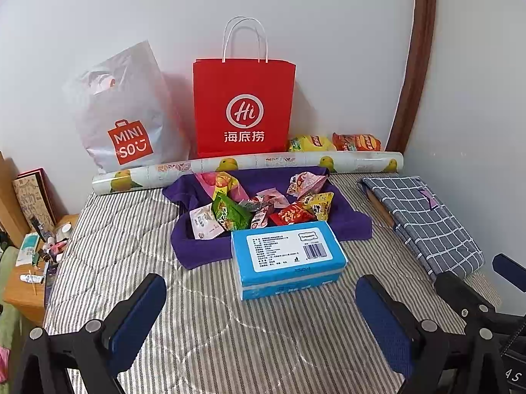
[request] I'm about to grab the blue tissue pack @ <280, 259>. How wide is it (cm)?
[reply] Roughly 10.0 cm.
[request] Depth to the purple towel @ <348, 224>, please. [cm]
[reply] Roughly 41.6 cm from the viewpoint.
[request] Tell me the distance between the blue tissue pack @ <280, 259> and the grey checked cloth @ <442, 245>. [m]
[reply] Roughly 0.384 m in a straight line.
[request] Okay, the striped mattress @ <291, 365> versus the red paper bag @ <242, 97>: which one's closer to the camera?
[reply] It looks like the striped mattress is nearer.
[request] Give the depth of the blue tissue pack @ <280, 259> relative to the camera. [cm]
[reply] Estimated at 31.6 cm.
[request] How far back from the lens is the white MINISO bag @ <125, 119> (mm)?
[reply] Roughly 413 mm.
